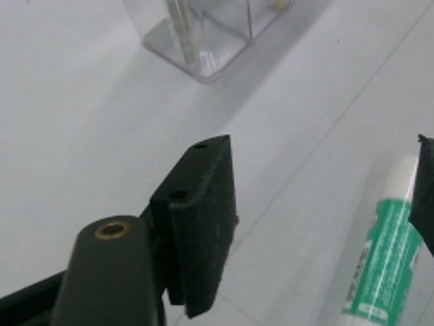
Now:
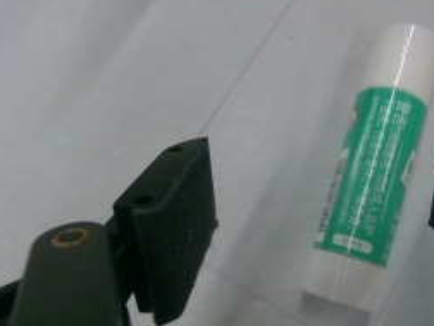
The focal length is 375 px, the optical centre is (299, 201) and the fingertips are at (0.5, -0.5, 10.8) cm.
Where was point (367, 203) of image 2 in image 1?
[384, 281]
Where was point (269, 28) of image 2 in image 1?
[314, 147]
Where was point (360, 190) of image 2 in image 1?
[380, 272]
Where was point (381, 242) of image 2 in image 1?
[394, 312]
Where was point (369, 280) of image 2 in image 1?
out of view
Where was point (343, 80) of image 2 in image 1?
[367, 189]
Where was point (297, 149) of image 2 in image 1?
[330, 238]
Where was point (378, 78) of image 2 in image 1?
[394, 192]
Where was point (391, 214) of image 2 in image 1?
[402, 292]
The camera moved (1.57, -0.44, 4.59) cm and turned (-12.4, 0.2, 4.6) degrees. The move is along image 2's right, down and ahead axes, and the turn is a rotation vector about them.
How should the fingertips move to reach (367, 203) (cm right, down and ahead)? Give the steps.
Same point in image 1: (384, 281)
Lens distortion: small
Corrected for the turn = (384, 281) rotated by (12.4, -0.2, -4.6) degrees = (384, 192)
Disparity in x = 384 - 367 = 17 px
Pixels from centre = 384 - 299 = 85 px
Depth = (focal length * move right - pixels from centre * move ahead) / disparity = (375 * 1.57 - 85 * 4.59) / 17 = (588.75 - 390.15) / 17 = 198.6 / 17 = 11.7 cm
Right of the camera = (x - centre x) * depth / focal length = (367 - 299) * 11.7 / 375 = 2.1 cm
Down from the camera = (y - centre y) * depth / focal length = (203 - 201) * 11.7 / 375 = 0.1 cm
Offset = (right, down, depth) - fingertips = (2.1, 0.1, 11.7) - (0.5, -0.5, 10.8) = (1.6, 0.6, 0.9) cm
Would the fingertips close on that exact spot? maybe
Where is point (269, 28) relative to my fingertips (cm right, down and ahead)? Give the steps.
Same point in image 1: (314, 147)
Lens distortion: small
Corrected for the turn = (314, 147) rotated by (12.4, -0.2, -4.6) degrees = (305, 59)
Disparity in x = 305 - 269 = 36 px
Pixels from centre = 305 - 299 = 6 px
Depth = (focal length * move right - pixels from centre * move ahead) / disparity = (375 * 1.57 - 6 * 4.59) / 36 = (588.75 - 27.54) / 36 = 561.21 / 36 = 15.6 cm
Right of the camera = (x - centre x) * depth / focal length = (269 - 299) * 15.6 / 375 = -1.2 cm
Down from the camera = (y - centre y) * depth / focal length = (28 - 201) * 15.6 / 375 = -7.2 cm
Offset = (right, down, depth) - fingertips = (-1.2, -7.2, 15.6) - (0.5, -0.5, 10.8) = (-1.7, -6.7, 4.8) cm
Would the fingertips close on that exact spot? no
